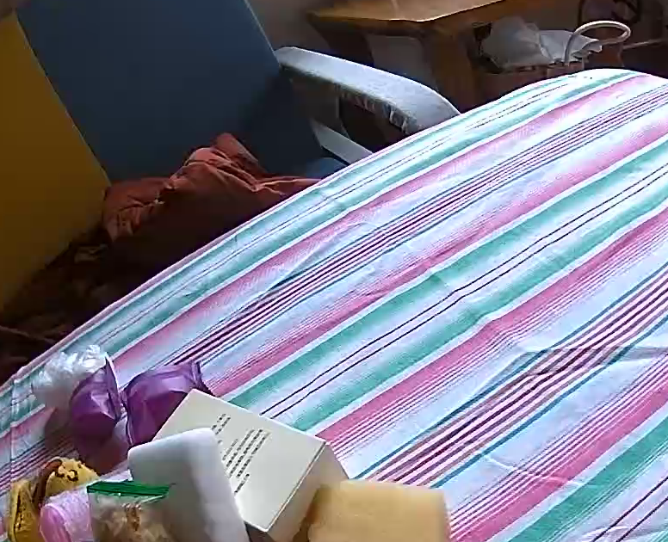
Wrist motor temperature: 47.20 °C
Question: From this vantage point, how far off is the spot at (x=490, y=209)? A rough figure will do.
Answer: 400 mm

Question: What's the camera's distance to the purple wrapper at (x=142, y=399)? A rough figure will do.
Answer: 321 mm

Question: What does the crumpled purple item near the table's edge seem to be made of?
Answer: It seems to be made of thin, shiny plastic.

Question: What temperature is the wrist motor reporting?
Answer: The wrist motor is reporting 47.20 °C.

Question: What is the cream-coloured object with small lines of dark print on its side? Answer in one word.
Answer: Box

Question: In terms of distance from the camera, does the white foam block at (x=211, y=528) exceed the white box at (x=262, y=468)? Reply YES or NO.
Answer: NO

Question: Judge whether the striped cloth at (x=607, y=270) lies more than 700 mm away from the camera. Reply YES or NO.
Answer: NO

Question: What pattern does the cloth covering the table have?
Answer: It has stripes in pink, green, white and darker thin lines.

